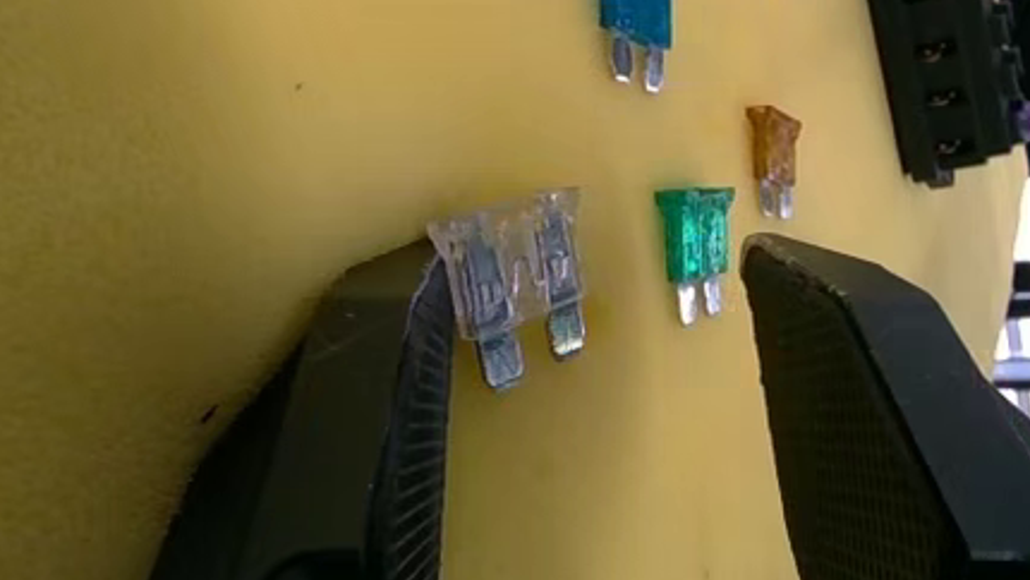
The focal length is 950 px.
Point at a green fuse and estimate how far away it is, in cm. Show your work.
Position in the image: (693, 214)
Edge pixels: (693, 190), (693, 322)
Size in pixels = 322 - 190 = 132 px
Actual size ≈ 1.9 cm
Distance = focal length · actual size / size in pixels = 950 · 1.9 / 132 = 13.7 cm
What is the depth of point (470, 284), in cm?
9.3
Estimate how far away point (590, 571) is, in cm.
10.4
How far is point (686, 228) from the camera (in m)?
0.134
